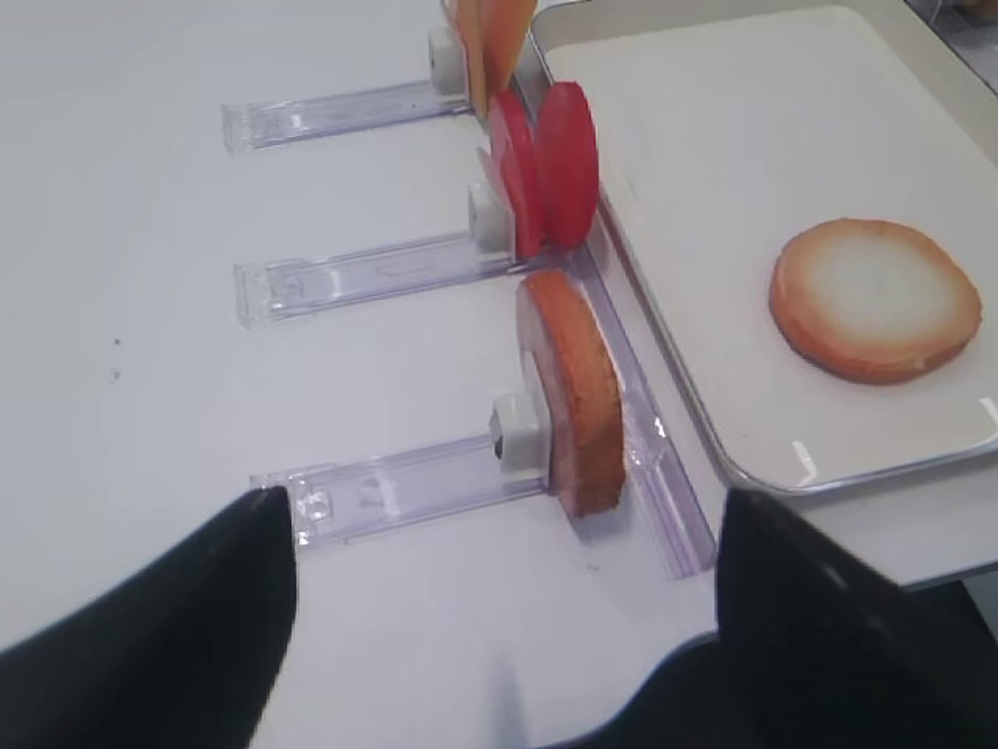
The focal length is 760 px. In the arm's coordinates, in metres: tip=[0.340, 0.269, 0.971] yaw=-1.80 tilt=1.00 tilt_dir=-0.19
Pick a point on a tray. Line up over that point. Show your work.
Tray: pixel (757, 120)
Where the gripper would land: (531, 735)
Error right in the picture: about 0.151 m
Error up in the picture: about 0.338 m
Picture right, in the arm's axes = (cos(yaw), sin(yaw)) = (cos(-1.80), sin(-1.80)) = (-0.227, -0.974)
Picture up, in the arm's axes = (-sin(yaw), cos(yaw)) = (0.974, -0.227)
Move = error right * picture right + error up * picture up = 0.151 * (-0.227, -0.974) + 0.338 * (0.974, -0.227) = (0.295, -0.224) m
Target = tip + move = (0.340, 0.269) + (0.295, -0.224) = (0.635, 0.045) m
Distance to move = sqrt(0.295^2 + (-0.224)^2) = 0.370 m
Lined up before moving (within 0.02 m)? 0.370 >= 0.02, so no
